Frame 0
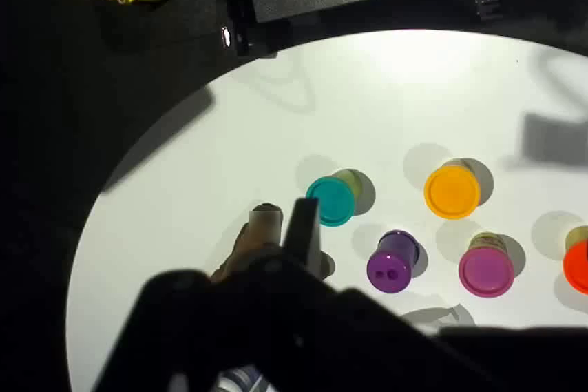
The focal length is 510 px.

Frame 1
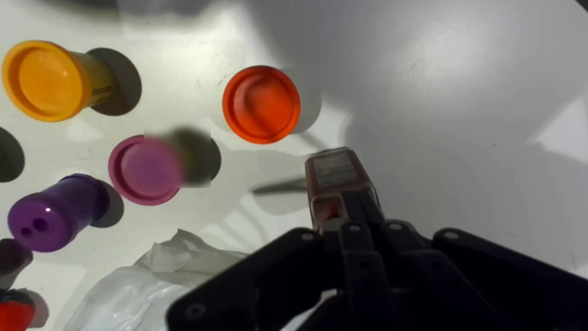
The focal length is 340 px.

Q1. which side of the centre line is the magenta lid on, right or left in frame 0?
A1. right

